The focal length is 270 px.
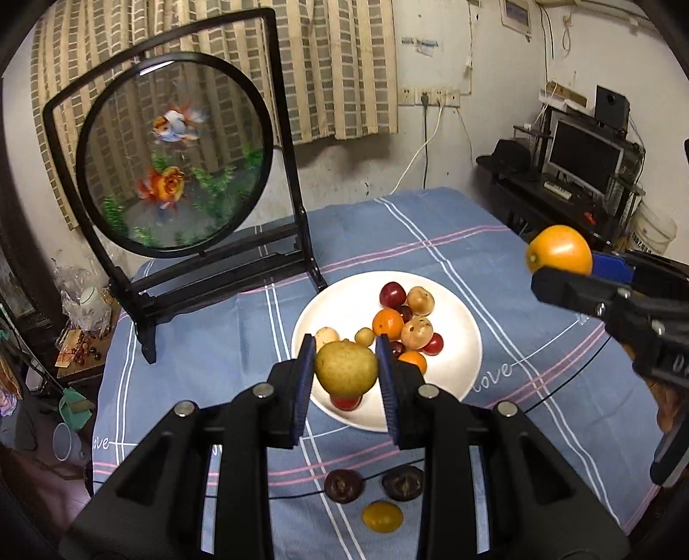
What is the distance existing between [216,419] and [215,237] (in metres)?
0.359

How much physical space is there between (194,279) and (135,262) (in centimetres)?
82.5

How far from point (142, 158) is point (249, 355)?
32.4cm

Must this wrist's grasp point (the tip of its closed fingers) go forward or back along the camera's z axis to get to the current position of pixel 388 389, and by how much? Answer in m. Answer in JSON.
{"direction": "back", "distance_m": 0.041}

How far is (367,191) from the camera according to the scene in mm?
1171

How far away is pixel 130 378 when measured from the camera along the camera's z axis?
31.8 centimetres

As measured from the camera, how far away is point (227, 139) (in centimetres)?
29.7

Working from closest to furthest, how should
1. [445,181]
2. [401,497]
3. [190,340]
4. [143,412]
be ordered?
[401,497] → [143,412] → [190,340] → [445,181]

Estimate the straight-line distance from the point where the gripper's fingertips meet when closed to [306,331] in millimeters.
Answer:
247

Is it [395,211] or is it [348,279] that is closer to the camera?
[348,279]

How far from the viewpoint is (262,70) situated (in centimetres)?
68.3

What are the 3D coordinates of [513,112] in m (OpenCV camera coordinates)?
(0.946, -0.896, 1.045)

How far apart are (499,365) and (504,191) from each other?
1033 mm

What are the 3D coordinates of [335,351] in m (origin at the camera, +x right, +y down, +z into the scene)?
(-0.004, 0.033, 0.109)

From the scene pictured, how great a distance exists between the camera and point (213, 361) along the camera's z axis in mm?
355

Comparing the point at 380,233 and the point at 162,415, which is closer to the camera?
the point at 162,415

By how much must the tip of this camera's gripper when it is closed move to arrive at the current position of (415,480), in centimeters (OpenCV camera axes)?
(7.6, 18.6, 7.9)

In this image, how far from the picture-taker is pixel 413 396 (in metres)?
0.079

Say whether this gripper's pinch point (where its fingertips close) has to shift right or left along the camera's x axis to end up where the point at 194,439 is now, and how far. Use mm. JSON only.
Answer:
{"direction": "left", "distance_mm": 42}

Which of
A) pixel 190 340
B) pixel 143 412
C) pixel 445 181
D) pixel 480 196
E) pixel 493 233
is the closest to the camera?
pixel 143 412

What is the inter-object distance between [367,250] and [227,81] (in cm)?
38.0

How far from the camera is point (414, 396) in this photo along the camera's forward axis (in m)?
0.078

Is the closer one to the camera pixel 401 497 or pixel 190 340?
pixel 401 497

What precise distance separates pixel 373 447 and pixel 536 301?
359 millimetres

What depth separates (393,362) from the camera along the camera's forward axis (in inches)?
3.91

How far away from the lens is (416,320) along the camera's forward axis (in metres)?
0.327

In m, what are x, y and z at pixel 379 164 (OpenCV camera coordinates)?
(0.154, -0.479, 1.092)
